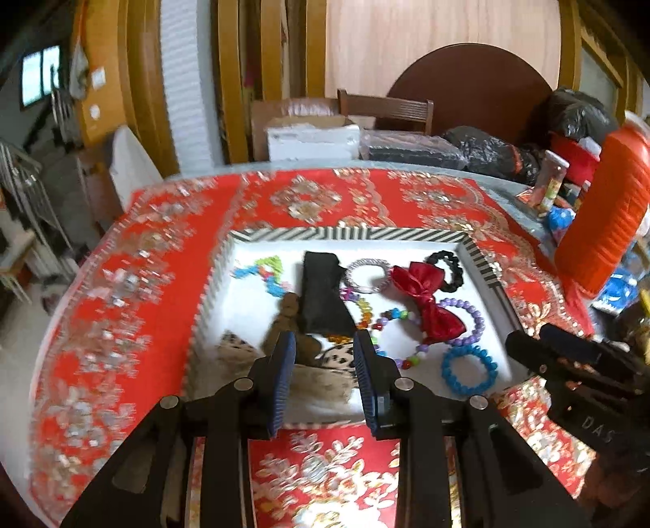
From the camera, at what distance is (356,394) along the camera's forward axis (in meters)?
0.200

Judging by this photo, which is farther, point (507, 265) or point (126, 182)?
point (126, 182)

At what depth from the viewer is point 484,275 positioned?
278 mm

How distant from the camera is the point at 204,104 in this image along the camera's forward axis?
0.809 meters

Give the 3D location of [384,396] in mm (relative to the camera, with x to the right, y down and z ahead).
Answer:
(19, 40, 72)

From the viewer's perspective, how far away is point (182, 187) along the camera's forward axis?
48.6 centimetres

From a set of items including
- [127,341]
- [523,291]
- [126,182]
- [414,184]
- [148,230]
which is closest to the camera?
[127,341]

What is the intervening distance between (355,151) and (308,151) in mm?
133

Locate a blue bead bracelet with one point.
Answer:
(469, 370)

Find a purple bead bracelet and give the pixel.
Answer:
(473, 321)

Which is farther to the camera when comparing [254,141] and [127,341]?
[254,141]

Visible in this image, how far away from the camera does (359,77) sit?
2.816 feet

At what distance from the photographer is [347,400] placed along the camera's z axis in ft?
0.616

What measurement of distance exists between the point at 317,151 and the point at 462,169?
46.9 cm

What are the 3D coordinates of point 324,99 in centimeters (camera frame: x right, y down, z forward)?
(-0.3, -67.7, 80.5)

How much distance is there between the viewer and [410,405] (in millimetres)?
66

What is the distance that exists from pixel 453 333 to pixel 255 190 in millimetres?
428

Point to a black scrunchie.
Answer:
(447,270)

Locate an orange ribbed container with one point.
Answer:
[605,215]

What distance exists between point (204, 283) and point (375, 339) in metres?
0.218

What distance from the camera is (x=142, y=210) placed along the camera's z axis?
0.438 metres

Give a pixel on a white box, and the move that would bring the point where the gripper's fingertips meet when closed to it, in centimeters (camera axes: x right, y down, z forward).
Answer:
(313, 138), offset (-3.3, -40.0, 48.1)

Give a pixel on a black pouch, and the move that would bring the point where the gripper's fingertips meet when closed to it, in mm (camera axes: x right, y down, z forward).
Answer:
[325, 297], offset (0, -13, 98)
